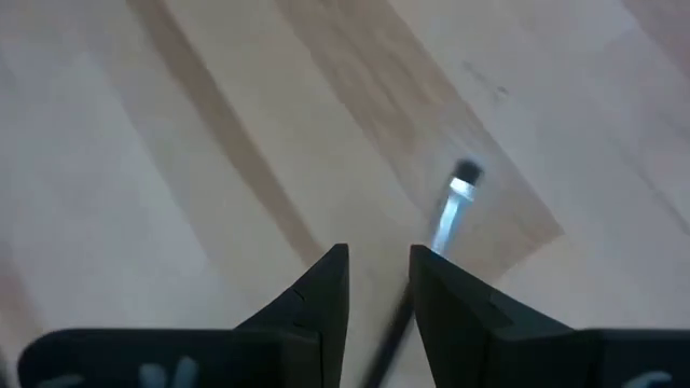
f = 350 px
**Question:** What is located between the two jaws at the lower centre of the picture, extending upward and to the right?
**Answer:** It is a slender brush with a dark handle, a shiny metal band and a dark tip.

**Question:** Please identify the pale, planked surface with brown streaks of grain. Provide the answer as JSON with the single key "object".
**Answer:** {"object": "wooden surface"}

**Question:** What's the along-axis gap between the gripper tips and the brush at (453, 205) in centimetres? Tell me briefly.
**Answer:** Looks like 4.0 cm.

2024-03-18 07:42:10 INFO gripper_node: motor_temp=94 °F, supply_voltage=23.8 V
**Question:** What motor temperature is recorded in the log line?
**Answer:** 94 °F

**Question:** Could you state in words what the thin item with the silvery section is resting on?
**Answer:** The thin item is resting on a wooden surface.

**Question:** Please say if the brush at (453, 205) is on the left or right of the tool. Tell me briefly.
**Answer:** The answer is right.

